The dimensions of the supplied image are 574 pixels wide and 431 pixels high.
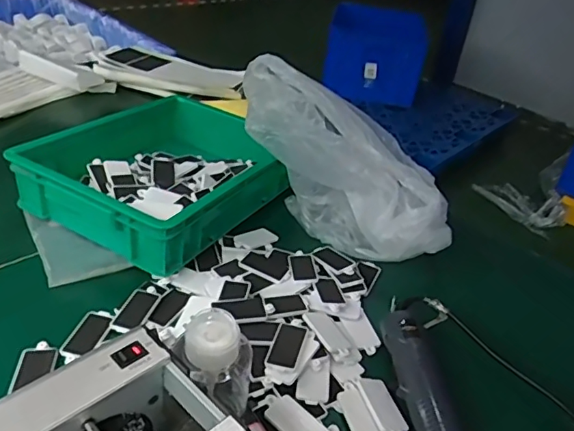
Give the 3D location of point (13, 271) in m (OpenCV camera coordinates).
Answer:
(-0.315, 0.064, 0.608)

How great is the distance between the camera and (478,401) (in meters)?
0.503

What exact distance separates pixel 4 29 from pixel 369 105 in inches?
70.65

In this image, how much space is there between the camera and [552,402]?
518mm

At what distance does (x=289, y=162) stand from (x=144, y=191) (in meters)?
0.183

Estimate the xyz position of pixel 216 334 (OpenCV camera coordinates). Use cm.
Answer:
(-5.3, 9.0, 39.5)

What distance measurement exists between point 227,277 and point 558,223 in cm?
203.3

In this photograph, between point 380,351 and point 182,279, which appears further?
point 182,279

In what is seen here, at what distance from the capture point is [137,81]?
105.3cm

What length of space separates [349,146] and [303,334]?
0.751 ft

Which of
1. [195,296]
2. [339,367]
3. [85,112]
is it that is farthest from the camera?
[85,112]

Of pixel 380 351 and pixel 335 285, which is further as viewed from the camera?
pixel 335 285

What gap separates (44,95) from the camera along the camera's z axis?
39.17 inches

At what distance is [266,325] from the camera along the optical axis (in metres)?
0.559

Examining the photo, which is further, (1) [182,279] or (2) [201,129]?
(2) [201,129]

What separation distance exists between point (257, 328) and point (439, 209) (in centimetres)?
27.1

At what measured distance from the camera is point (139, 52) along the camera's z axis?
1.153 m

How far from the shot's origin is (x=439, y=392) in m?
0.486

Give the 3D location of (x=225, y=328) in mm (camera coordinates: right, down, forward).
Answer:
(-47, 86, 399)

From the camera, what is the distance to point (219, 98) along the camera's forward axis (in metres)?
1.044

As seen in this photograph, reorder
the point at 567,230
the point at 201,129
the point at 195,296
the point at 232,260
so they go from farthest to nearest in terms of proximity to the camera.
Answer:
the point at 567,230 > the point at 201,129 > the point at 232,260 > the point at 195,296

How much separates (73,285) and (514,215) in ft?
6.646

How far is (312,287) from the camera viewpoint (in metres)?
0.625
